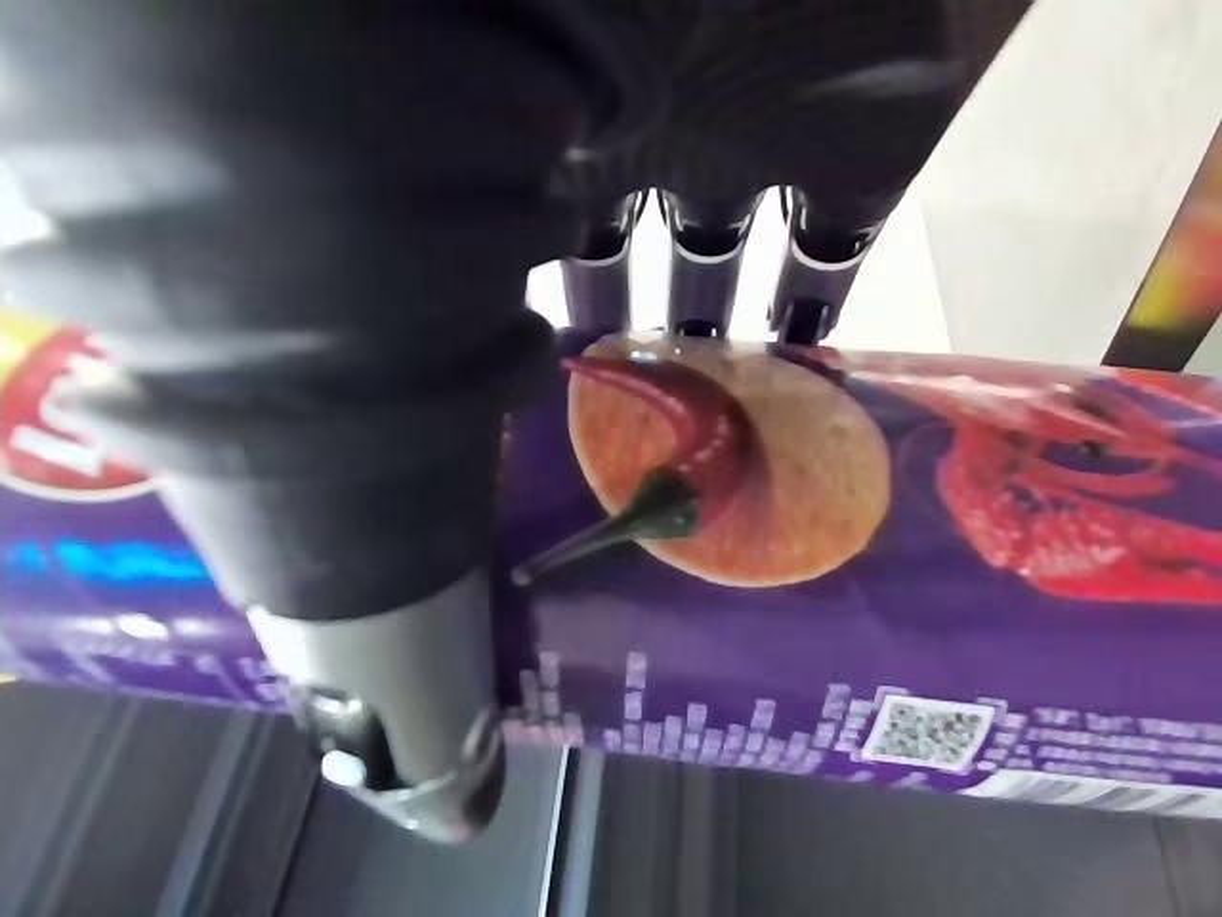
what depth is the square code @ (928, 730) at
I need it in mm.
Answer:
83 mm
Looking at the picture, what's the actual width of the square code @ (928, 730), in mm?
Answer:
16 mm
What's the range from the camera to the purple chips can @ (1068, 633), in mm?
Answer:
80 mm
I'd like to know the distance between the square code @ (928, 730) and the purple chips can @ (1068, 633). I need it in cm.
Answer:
2.3 cm
